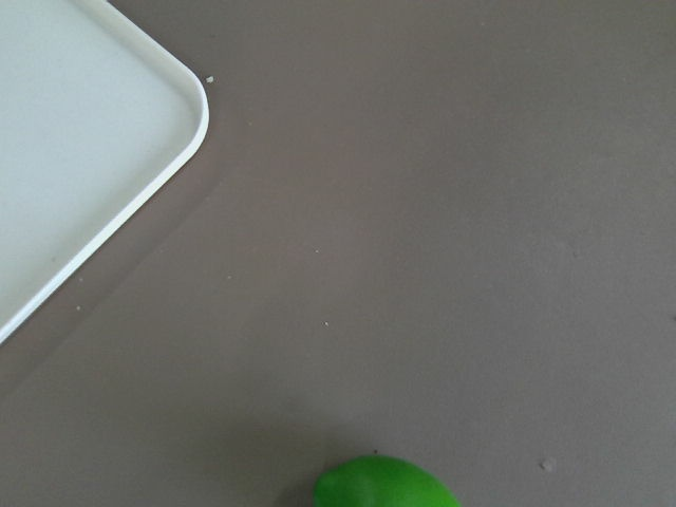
1. what is distance of the surface at (x=0, y=224) to the camera
(in m) Format: JSON
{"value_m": 0.257}
2. How far does the surface at (x=66, y=156) lie from the point of view of this shot in m? Format: JSON
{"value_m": 0.265}
3. Check: the surface at (x=266, y=186) nearer than 0.5 metres to camera? Format: JSON
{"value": true}
4. Please give distance of the surface at (x=426, y=315) from the surface at (x=260, y=392). (in m) Format: JSON
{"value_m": 0.089}
